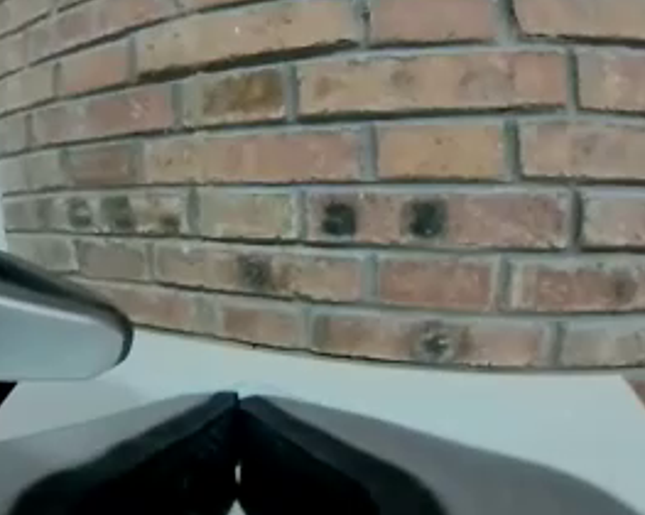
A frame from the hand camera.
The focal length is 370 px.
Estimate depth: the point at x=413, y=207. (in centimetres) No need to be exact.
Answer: approx. 34 cm
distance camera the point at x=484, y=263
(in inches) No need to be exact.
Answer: approx. 13 in
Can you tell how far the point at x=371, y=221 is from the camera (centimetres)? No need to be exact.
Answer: approx. 35 cm
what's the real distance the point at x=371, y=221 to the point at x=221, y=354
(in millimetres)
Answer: approx. 228 mm
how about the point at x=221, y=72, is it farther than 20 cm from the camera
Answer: yes
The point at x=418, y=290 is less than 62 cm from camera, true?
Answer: yes
